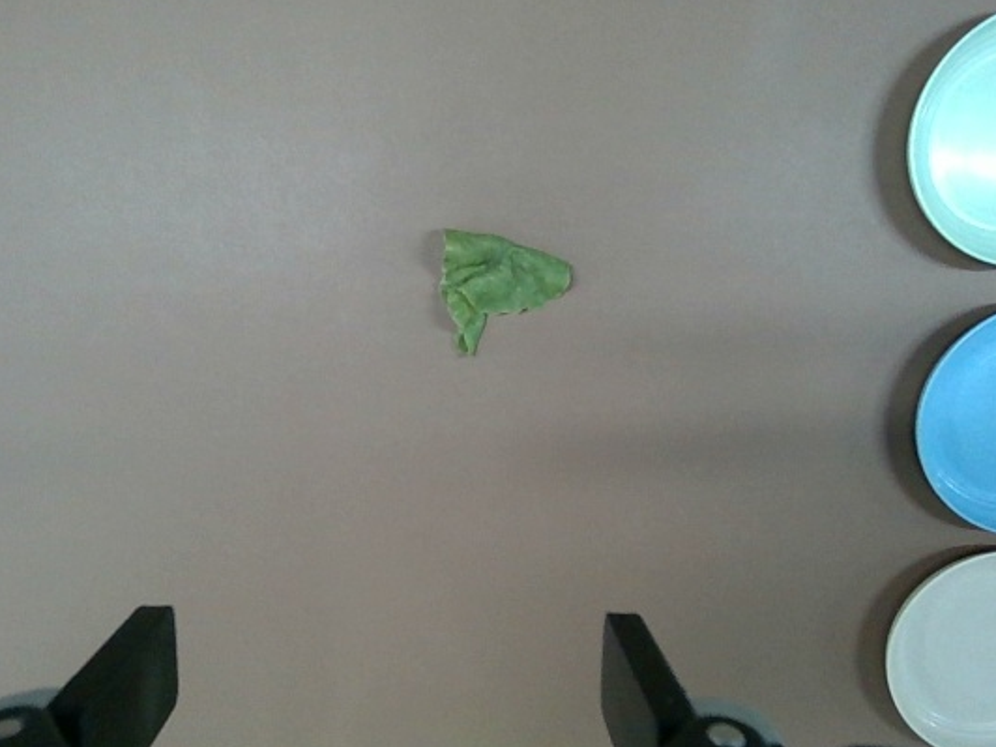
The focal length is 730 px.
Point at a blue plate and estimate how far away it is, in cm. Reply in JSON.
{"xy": [974, 412], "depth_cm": 59.9}
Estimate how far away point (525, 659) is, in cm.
66.0
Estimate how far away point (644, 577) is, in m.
0.643
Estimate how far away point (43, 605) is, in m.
0.669
